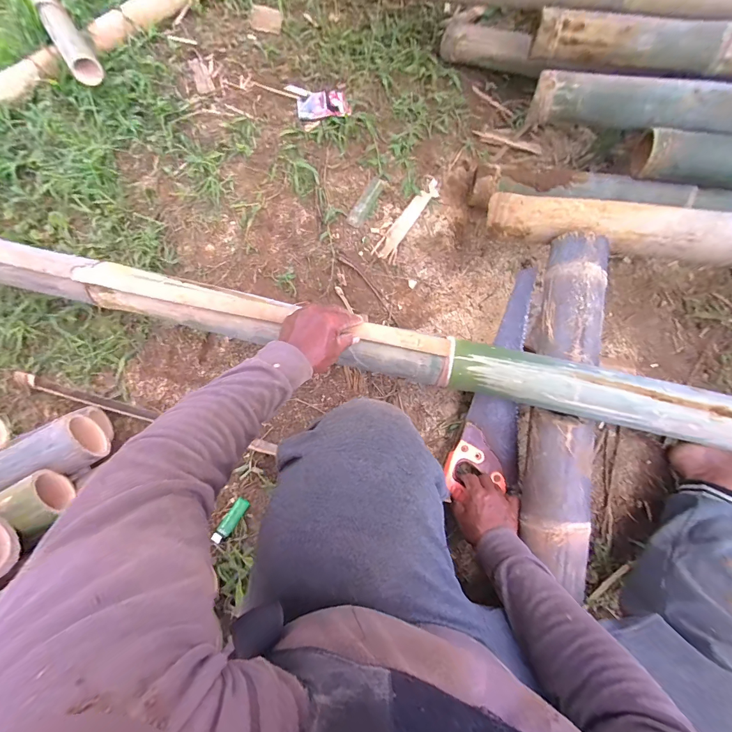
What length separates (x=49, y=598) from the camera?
0.16 m

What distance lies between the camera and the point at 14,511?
473 millimetres

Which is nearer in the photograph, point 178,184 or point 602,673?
point 602,673

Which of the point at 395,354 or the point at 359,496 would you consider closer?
the point at 359,496

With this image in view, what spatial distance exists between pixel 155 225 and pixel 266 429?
1.747 feet

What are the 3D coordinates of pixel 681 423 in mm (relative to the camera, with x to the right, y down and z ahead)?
(442, 80, 500)

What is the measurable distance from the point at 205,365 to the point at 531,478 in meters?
0.65

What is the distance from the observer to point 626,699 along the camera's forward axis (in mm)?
323

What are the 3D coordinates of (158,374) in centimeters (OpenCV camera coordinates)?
(-42.3, 1.8, 73.1)

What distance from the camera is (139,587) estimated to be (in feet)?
0.57

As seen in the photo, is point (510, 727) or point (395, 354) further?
point (395, 354)

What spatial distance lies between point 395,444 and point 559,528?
1.341ft

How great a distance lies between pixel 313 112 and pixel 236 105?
20.3cm

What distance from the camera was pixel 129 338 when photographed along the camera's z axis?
747 millimetres

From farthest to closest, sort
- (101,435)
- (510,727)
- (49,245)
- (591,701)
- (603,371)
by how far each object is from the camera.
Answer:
(49,245)
(101,435)
(603,371)
(591,701)
(510,727)

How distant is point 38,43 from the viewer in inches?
34.73

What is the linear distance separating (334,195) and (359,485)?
2.461 ft

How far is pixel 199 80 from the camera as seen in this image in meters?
0.94

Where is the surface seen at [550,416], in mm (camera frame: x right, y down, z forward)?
(298, 82, 576)

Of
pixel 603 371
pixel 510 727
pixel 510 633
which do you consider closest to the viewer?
pixel 510 727

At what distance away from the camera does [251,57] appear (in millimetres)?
958

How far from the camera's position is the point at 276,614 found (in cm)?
24.3

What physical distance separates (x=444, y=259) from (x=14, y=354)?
0.94 metres
